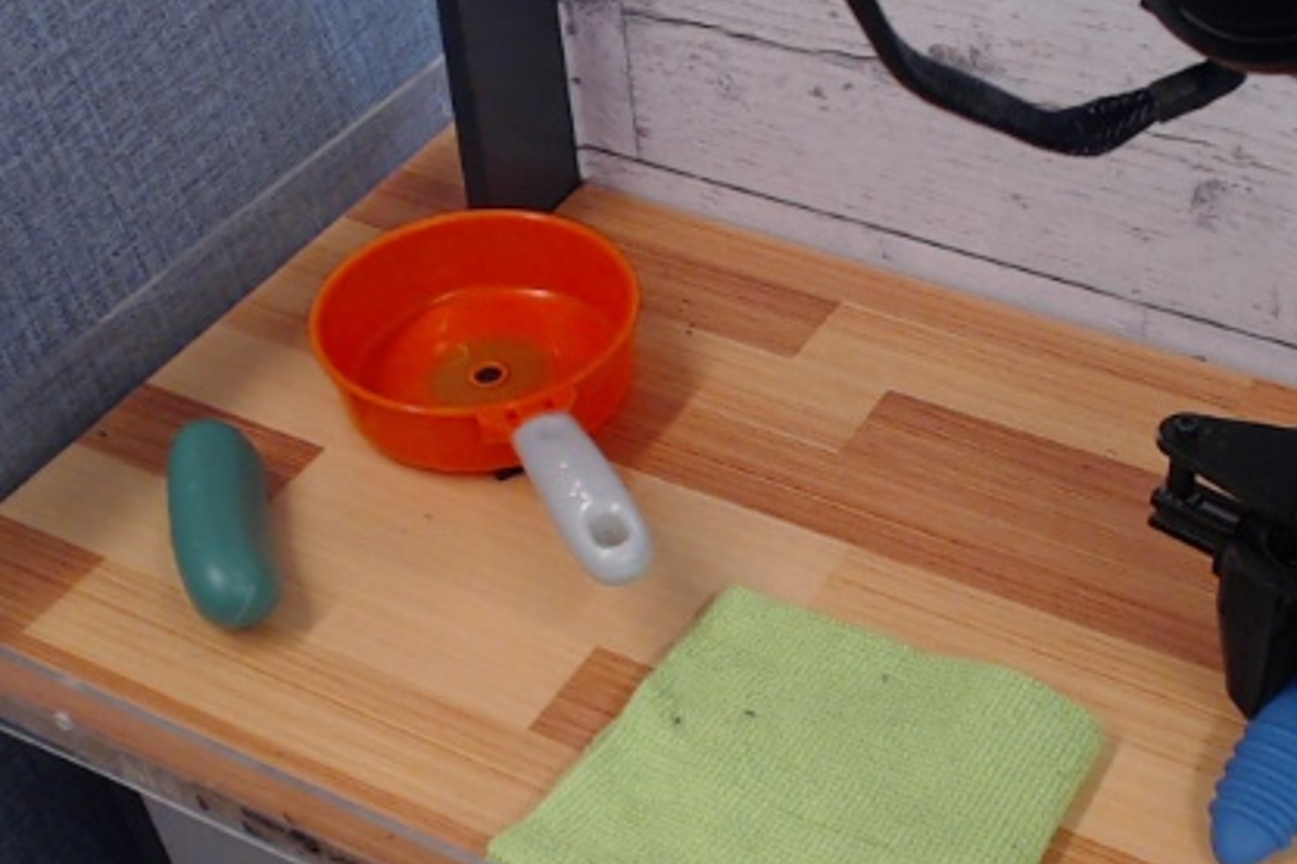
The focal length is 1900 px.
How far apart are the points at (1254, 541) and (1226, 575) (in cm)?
1.0
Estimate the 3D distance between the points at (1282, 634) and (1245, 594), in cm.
1.9
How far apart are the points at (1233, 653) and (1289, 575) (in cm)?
2.7
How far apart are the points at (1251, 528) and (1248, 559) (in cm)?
0.8
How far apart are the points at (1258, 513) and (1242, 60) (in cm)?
16.9
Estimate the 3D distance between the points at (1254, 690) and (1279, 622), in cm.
2.1
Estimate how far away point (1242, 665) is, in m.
0.43
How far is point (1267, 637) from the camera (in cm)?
41.7
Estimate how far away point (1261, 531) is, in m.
0.41
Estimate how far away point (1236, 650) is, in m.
0.43
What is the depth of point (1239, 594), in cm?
41.4
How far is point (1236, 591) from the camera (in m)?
0.41
